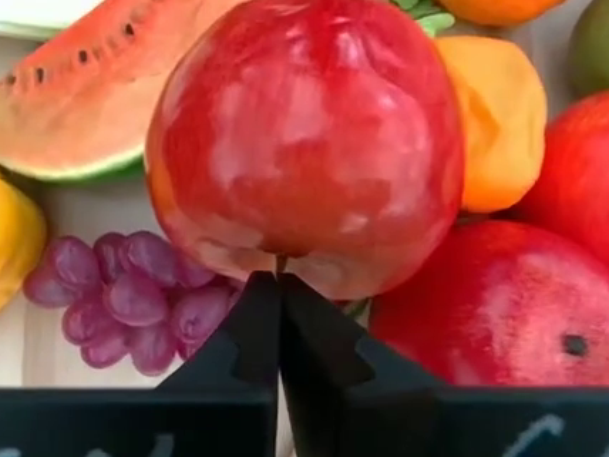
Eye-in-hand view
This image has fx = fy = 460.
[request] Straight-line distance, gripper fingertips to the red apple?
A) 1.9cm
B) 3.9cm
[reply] B)
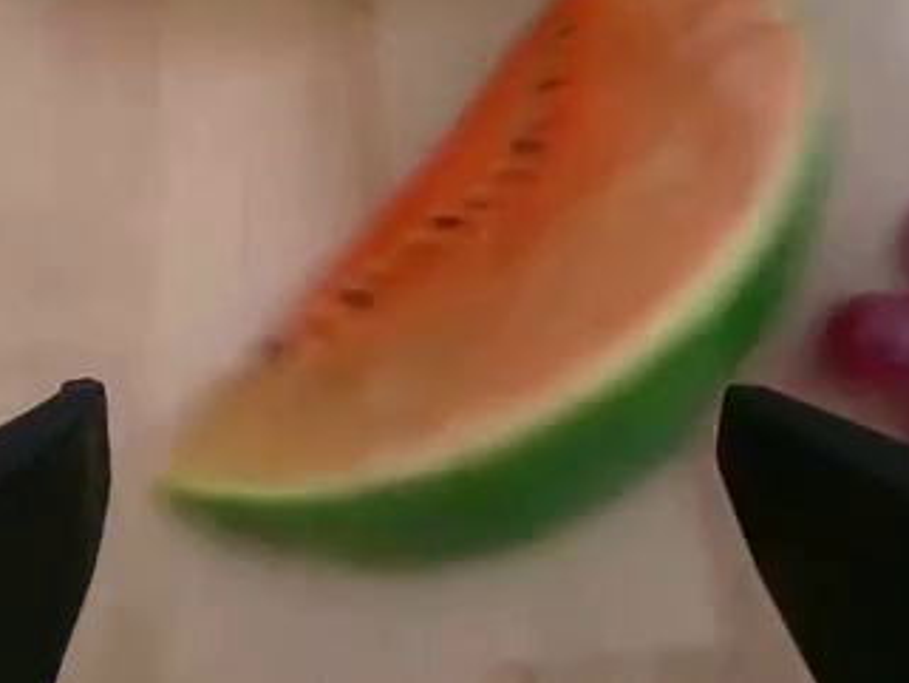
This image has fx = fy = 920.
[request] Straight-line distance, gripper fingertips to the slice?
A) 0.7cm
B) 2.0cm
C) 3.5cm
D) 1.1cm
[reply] C)
